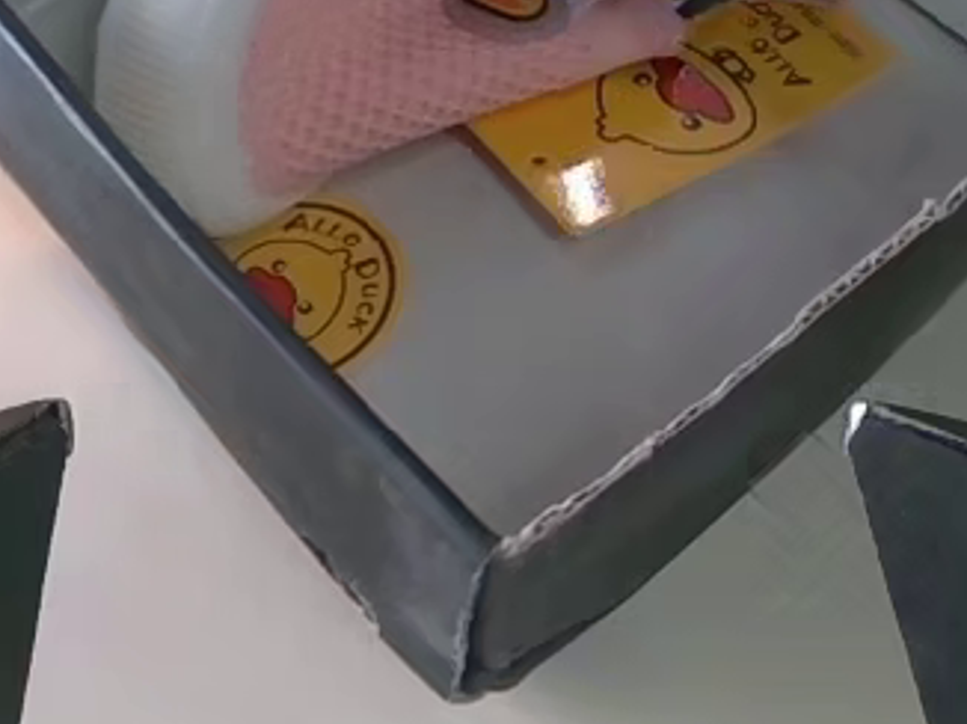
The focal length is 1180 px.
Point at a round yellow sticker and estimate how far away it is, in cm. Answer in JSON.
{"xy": [321, 274], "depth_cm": 22.6}
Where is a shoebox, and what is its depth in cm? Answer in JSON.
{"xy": [309, 473], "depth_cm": 15.9}
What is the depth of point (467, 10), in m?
0.22
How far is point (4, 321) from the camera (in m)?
0.23
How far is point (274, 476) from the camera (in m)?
0.17
